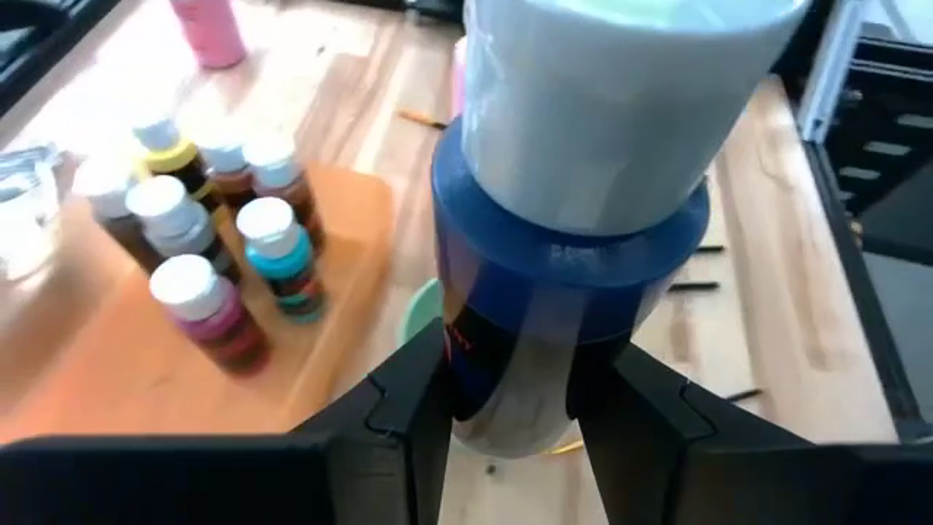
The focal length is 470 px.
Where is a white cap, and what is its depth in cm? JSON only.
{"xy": [185, 289], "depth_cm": 22.4}
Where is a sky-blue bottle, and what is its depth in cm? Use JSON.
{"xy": [280, 254], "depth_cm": 26.0}
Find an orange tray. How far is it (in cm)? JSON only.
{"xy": [134, 381], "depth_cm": 29.7}
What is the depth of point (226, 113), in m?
0.429
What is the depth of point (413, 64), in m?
0.488
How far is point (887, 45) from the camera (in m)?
0.538
